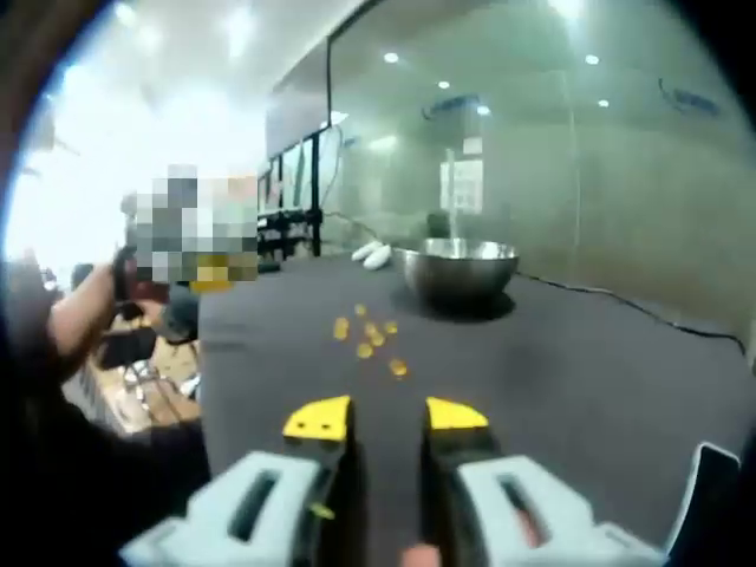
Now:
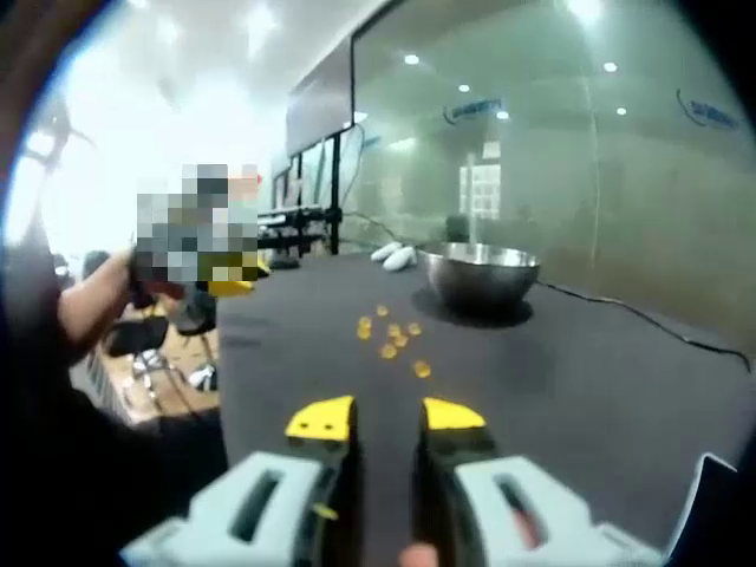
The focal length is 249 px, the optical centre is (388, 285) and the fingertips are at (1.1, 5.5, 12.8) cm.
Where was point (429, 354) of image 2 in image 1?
[407, 351]
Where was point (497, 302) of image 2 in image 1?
[476, 296]
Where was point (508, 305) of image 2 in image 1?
[487, 298]
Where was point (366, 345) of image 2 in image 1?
[344, 345]
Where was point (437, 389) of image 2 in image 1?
[420, 387]
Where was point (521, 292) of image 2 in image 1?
[501, 284]
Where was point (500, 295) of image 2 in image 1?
[479, 289]
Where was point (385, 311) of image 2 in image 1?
[363, 310]
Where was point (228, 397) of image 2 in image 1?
[211, 402]
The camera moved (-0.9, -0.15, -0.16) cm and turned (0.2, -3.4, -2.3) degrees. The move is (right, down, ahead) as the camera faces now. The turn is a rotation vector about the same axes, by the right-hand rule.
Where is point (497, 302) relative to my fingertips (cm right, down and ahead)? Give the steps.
Same point in image 1: (476, 296)
Lens distortion: small
Without the rotation = (476, 296) rotated by (-0.2, 3.4, 2.3) degrees = (492, 301)
Shift in x = 492 − 497 = -5 px, too small to triangulate
Depth by eye ≈ 30.3 cm
Right of the camera ≈ 14.4 cm
Down from the camera ≈ 2.3 cm
Offset = (right, down, depth) − fingertips = (14.4, 2.3, 30.3) − (1.1, 5.5, 12.8) = (13.3, -3.2, 17.5) cm
If I closed now, would that point be between the fingertips? no
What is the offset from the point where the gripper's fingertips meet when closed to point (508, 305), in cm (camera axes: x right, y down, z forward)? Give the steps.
Same point in image 1: (487, 298)
Lens distortion: small
Without the rotation = (487, 298) rotated by (-0.2, 3.4, 2.3) degrees = (504, 304)
Shift in x = 504 − 508 = -4 px, too small to triangulate
Depth by eye ≈ 31.4 cm
Right of the camera ≈ 16.6 cm
Down from the camera ≈ 2.7 cm
Offset = (right, down, depth) − fingertips = (16.6, 2.7, 31.4) − (1.1, 5.5, 12.8) = (15.5, -2.8, 18.6) cm
If I closed now, would that point be between the fingertips? no
